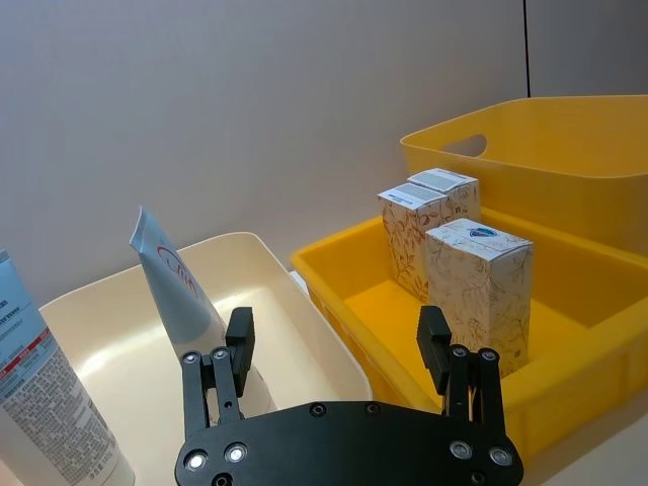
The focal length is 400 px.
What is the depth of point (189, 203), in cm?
44.9
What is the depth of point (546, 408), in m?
0.200
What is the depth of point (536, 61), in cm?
55.3
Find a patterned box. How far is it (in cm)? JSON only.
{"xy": [480, 265], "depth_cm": 23.4}
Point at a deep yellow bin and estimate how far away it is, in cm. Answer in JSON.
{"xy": [588, 343], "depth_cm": 19.3}
